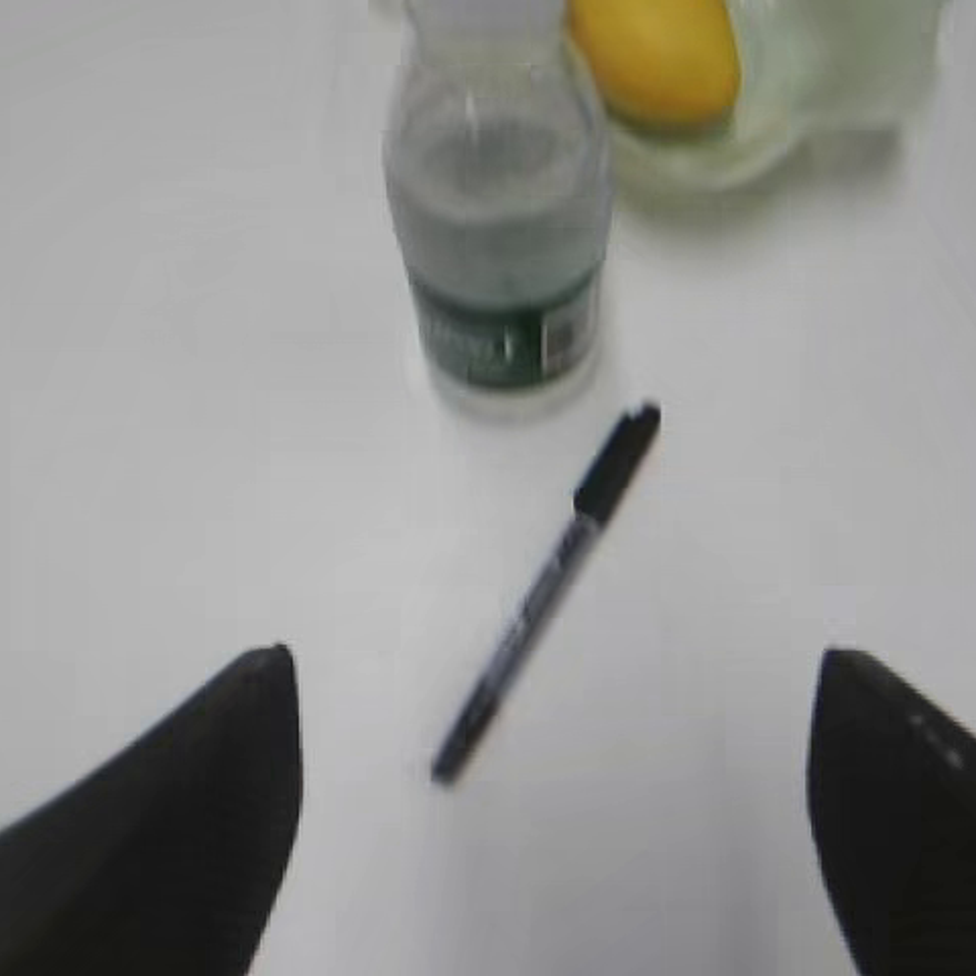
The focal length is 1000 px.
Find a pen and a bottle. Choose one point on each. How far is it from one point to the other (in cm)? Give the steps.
Pen: pixel (596, 499), depth ≈ 31.1 cm
Bottle: pixel (497, 137), depth ≈ 22.8 cm
Offset across the image ≈ 9.1 cm
Depth offset = 31.1 - 22.8 = 8.3 cm
Total distance = √(offset across the image² + depth offset²) = √(9.1² + 8.3²) = 12.3 cm
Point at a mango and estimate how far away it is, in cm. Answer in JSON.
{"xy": [659, 55], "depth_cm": 34.4}
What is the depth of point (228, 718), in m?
0.098
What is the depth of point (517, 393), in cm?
31.0
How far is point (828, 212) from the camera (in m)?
0.369
